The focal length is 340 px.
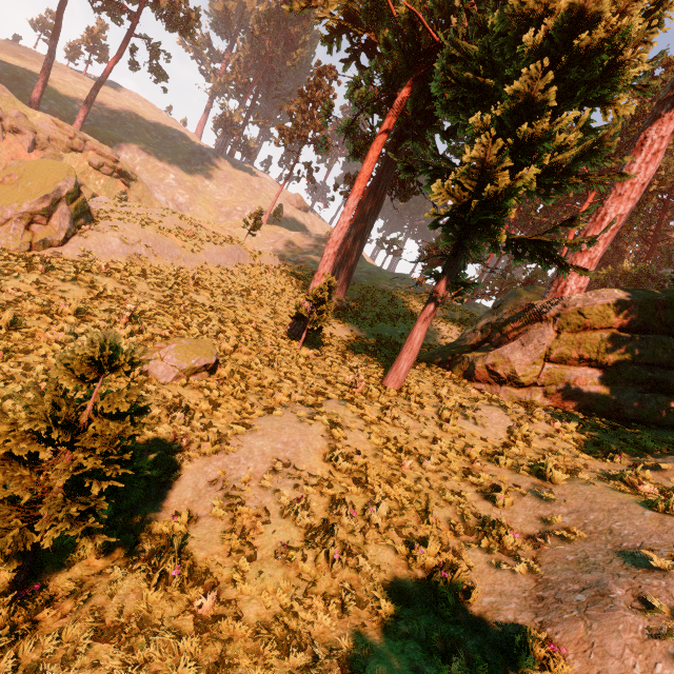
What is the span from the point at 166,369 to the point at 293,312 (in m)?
11.1

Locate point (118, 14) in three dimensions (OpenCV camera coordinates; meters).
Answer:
(-28.57, -42.20, 44.06)

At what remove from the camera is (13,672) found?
12.0 feet

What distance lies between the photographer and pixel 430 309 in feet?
42.1

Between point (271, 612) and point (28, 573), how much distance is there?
3.13 metres

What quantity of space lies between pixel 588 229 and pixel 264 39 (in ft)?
266

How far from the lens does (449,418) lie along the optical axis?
407 inches

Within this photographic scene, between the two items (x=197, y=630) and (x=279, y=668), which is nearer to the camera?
(x=279, y=668)

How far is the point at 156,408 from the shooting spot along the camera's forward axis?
800 cm

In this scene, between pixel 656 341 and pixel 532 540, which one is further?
pixel 656 341

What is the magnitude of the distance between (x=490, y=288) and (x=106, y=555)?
62222 mm

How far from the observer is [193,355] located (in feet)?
31.1

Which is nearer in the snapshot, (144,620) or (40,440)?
(40,440)

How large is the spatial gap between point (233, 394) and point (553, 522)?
7.97 metres

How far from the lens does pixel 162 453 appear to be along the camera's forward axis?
686cm

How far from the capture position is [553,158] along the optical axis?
10.0 metres

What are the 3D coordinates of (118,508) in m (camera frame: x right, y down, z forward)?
(-3.71, 2.91, 5.73)

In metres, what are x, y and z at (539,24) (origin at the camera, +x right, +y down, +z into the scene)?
(6.35, -9.79, 10.56)

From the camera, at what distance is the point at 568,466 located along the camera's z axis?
8797 mm

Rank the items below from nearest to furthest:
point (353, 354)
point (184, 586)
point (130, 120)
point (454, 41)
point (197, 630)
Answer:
point (197, 630) < point (184, 586) < point (454, 41) < point (353, 354) < point (130, 120)

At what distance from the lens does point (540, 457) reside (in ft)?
29.6

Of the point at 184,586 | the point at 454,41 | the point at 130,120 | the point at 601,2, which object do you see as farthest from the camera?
the point at 130,120

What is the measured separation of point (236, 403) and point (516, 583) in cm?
713
